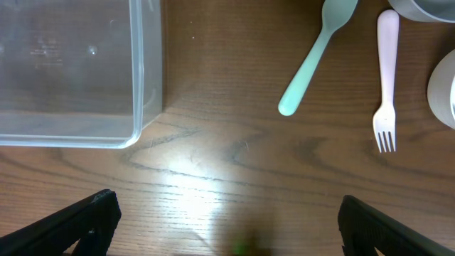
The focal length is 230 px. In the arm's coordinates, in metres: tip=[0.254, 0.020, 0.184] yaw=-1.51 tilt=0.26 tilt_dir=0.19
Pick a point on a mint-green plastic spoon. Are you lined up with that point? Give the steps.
Mint-green plastic spoon: pixel (334, 11)
Going straight down, the gripper lands at: (231, 128)
Offset right in the image ≈ 0.111 m
Offset up in the image ≈ 0.133 m
Image right, in the arm's axes = (cos(yaw), sin(yaw)) = (cos(-1.51), sin(-1.51)) = (0.061, -0.998)
Image up, in the arm's axes = (-sin(yaw), cos(yaw)) = (0.998, 0.061)
Move = offset right · image right + offset up · image up = 0.111 · (0.061, -0.998) + 0.133 · (0.998, 0.061) = (0.140, -0.103) m
Target = tip + move = (0.254, 0.020) + (0.140, -0.103) = (0.394, -0.083) m
Distance to move = √(0.140² + (-0.103)²) = 0.174 m
Lined up (within 0.02 m)? 0.174 ≥ 0.02, so no
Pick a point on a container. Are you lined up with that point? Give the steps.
Container: pixel (81, 49)
Going straight down, the gripper lands at: (231, 128)
Offset right in the image ≈ -0.184 m
Offset up in the image ≈ 0.095 m
Image right, in the arm's axes = (cos(yaw), sin(yaw)) = (cos(-1.51), sin(-1.51)) = (0.061, -0.998)
Image up, in the arm's axes = (-sin(yaw), cos(yaw)) = (0.998, 0.061)
Move = offset right · image right + offset up · image up = -0.184 · (0.061, -0.998) + 0.095 · (0.998, 0.061) = (0.084, 0.189) m
Target = tip + move = (0.254, 0.020) + (0.084, 0.189) = (0.338, 0.209) m
Distance to move = √(0.084² + 0.189²) = 0.207 m
Lined up (within 0.02 m)? 0.207 ≥ 0.02, so no
